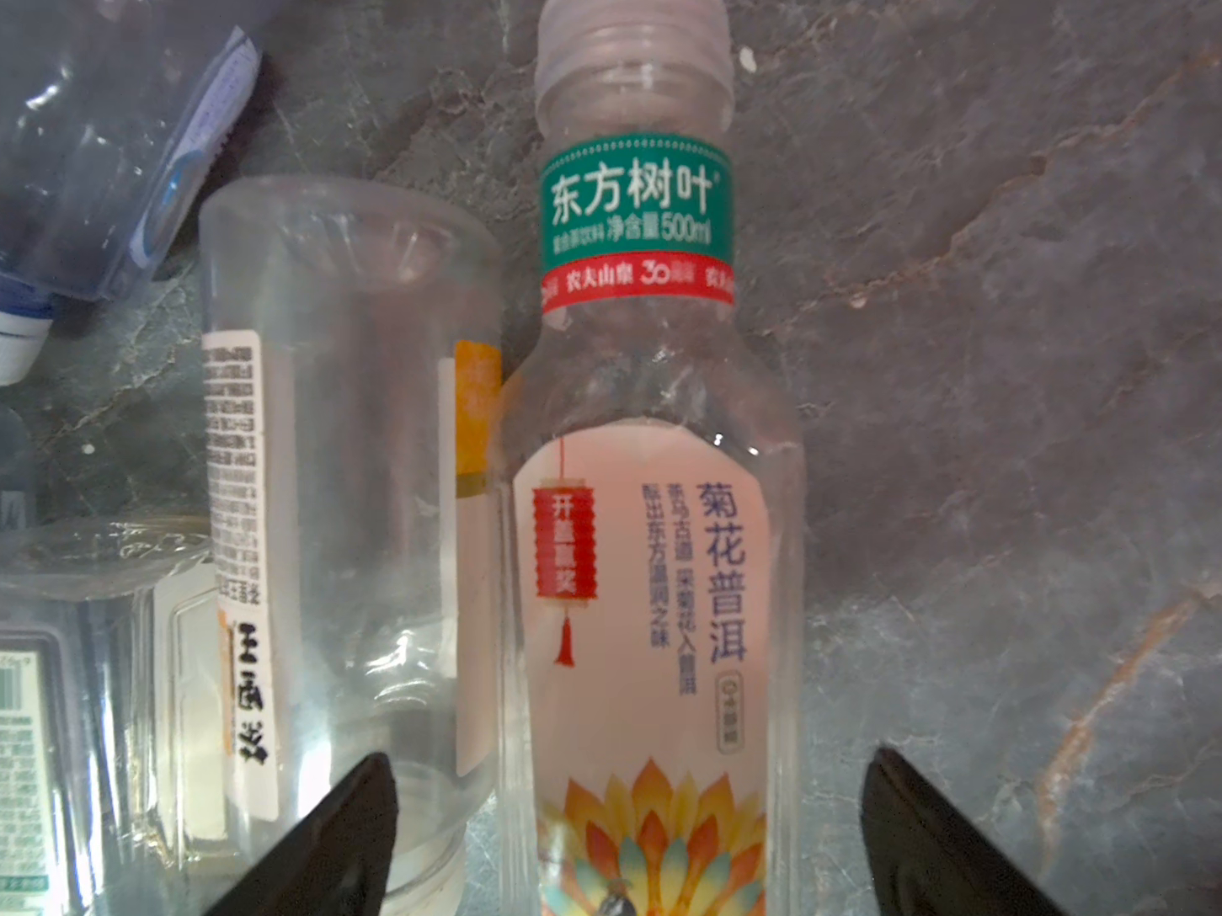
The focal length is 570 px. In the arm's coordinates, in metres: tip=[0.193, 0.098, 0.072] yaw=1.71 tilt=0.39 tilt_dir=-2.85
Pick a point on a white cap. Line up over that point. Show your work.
White cap: pixel (618, 17)
Spot straight below the gripper: (616, 783)
Error right in the picture ≈ -0.001 m
Error up in the picture ≈ 0.125 m
Picture right, in the arm's axes = (cos(yaw), sin(yaw)) = (cos(1.71), sin(1.71)) = (-0.139, 0.990)
Picture up, in the arm's axes = (-sin(yaw), cos(yaw)) = (-0.990, -0.139)
Move = error right × picture right + error up × picture up = -0.001 × (-0.139, 0.990) + 0.125 × (-0.990, -0.139) = (-0.124, -0.018) m
Goal = tip + move = (0.193, 0.098) + (-0.124, -0.018) = (0.069, 0.080) m
Length of the move = √((-0.124)² + (-0.018)²) = 0.125 m
Lined up to begin with (within 0.02 m)? 0.125 ≥ 0.02, so no
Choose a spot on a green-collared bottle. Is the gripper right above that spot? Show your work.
Green-collared bottle: pixel (652, 465)
Spot straight below the gripper: (616, 783)
Error right in the picture ≈ 0.005 m
Error up in the picture ≈ 0.050 m
Picture right, in the arm's axes = (cos(yaw), sin(yaw)) = (cos(1.71), sin(1.71)) = (-0.139, 0.990)
Picture up, in the arm's axes = (-sin(yaw), cos(yaw)) = (-0.990, -0.139)
Move = error right × picture right + error up × picture up = 0.005 × (-0.139, 0.990) + 0.050 × (-0.990, -0.139) = (-0.050, -0.002) m
Goal = tip + move = (0.193, 0.098) + (-0.050, -0.002) = (0.143, 0.096) m
Length of the move = √((-0.050)² + (-0.002)²) = 0.050 m
Lined up (within 0.02 m)? 0.050 ≥ 0.02, so no
